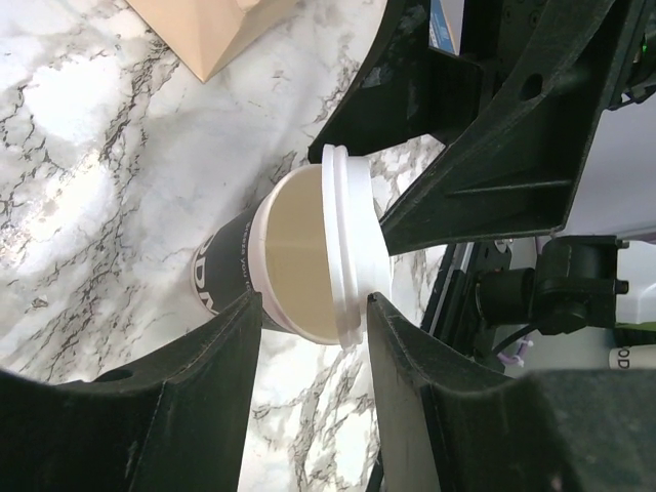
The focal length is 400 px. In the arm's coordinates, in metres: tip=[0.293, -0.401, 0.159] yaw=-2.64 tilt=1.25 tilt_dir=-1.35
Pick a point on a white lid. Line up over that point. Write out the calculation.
White lid: at (359, 256)
Going straight down, the gripper lands at: (313, 301)
Offset right in the image ≈ 0.007 m
Offset up in the image ≈ 0.015 m
Image right, in the arm's axes = (cos(yaw), sin(yaw)) = (cos(-2.64), sin(-2.64)) = (-0.877, -0.481)
Image up, in the arm's axes = (-sin(yaw), cos(yaw)) = (0.481, -0.877)
Move = offset right * image right + offset up * image up = 0.007 * (-0.877, -0.481) + 0.015 * (0.481, -0.877) = (0.001, -0.017) m
Goal = tip + move = (0.293, -0.401) + (0.001, -0.017) = (0.294, -0.418) m
Length of the move = sqrt(0.001^2 + (-0.017)^2) = 0.017 m
Lined up before the move (within 0.02 m)? 0.017 < 0.02, so yes
